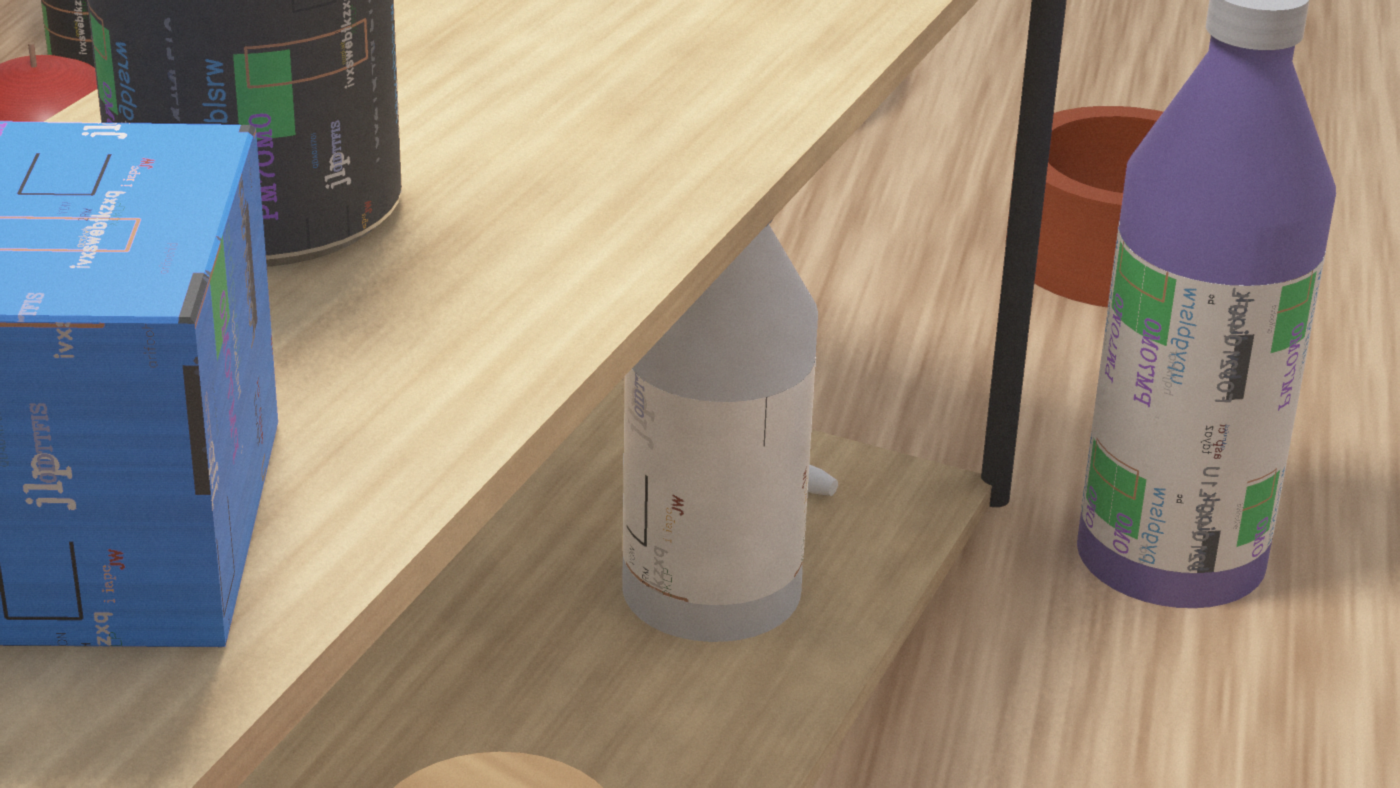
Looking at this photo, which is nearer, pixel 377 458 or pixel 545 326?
pixel 377 458

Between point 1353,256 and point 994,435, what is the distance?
27.1cm

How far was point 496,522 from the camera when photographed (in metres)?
0.840

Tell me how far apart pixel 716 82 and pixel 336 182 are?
133mm

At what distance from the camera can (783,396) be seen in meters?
0.744

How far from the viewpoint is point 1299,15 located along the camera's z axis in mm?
733

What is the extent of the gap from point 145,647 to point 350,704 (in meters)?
0.342

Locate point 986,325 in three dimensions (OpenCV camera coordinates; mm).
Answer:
(118, -28, 986)

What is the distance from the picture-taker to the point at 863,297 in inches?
39.49

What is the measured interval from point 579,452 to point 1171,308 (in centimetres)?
23.0

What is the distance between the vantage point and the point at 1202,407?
78.1cm

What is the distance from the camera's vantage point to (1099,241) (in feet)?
3.239

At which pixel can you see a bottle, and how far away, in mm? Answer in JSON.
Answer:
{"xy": [722, 455], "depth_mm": 747}

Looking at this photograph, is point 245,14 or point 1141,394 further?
point 1141,394

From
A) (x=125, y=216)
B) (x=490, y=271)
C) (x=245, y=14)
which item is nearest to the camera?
(x=125, y=216)

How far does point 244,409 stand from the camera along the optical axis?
0.433 metres

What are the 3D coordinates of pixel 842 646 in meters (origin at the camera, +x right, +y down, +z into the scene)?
(0.047, 0.083, 0.785)

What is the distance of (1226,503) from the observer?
0.802 meters
